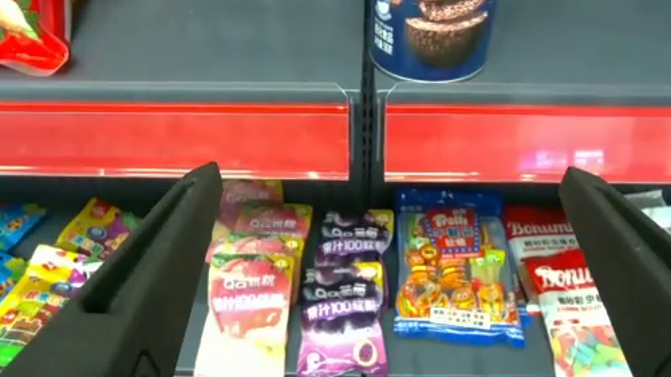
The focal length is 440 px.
depth gap the surface at [477, 249] vs the surface at [406, 88]: 36.7 centimetres
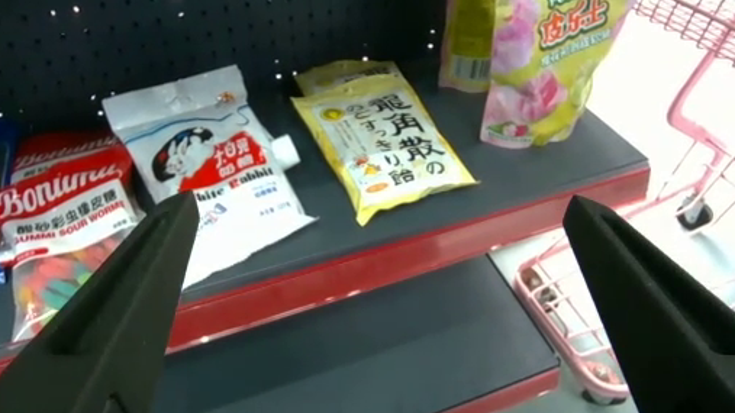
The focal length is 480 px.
depth gap the surface at [415, 41] vs the surface at [403, 121]: 13.2 centimetres
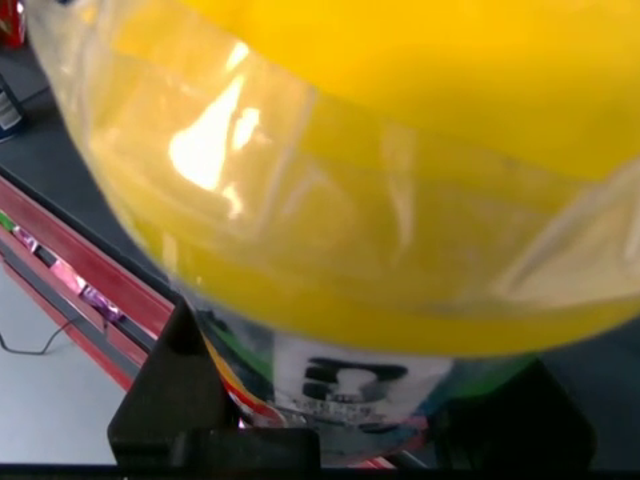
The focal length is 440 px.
depth gap the surface at [34, 407] vs the surface at [48, 179]: 77.8 centimetres
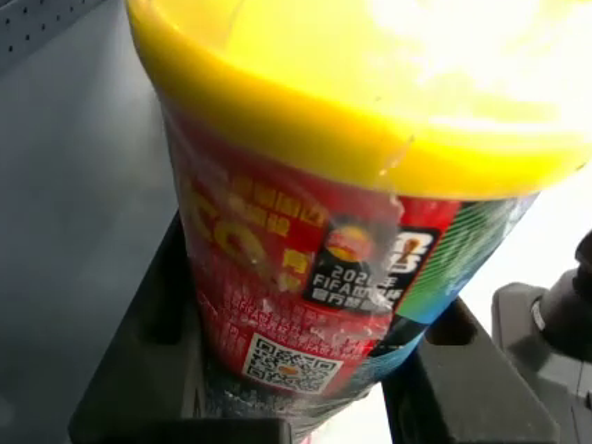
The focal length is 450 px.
depth gap the surface at [101, 293] vs the surface at [9, 397]: 4.7 centimetres
